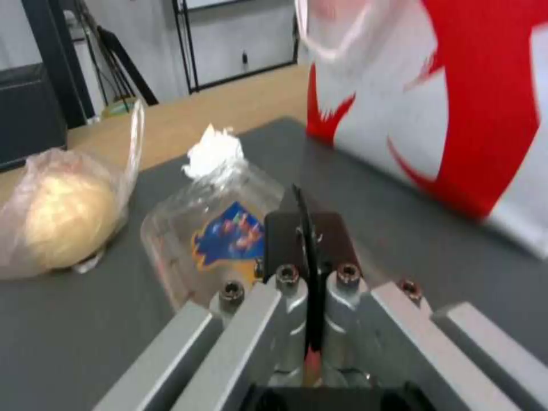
Operator: The spot at pixel x=337, y=134 is how far from the camera? Give it in mm. Format: JSON
Robot: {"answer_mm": 338}
Operator: What is the depth value of the spot at pixel x=136, y=297? Give it in mm. Format: JSON
Robot: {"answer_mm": 220}
Operator: What distance separates the spot at pixel x=250, y=41 from the camera? Give it in mm. Format: JSON
Robot: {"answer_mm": 3330}
Operator: How much farther from the camera is the spot at pixel x=220, y=73 than the spot at pixel x=244, y=161? Give it in mm. Format: JSON
Robot: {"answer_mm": 2922}
Operator: I'd like the distance from the camera to the spot at pixel x=282, y=309. Give it in mm. Format: JSON
Robot: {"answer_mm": 86}
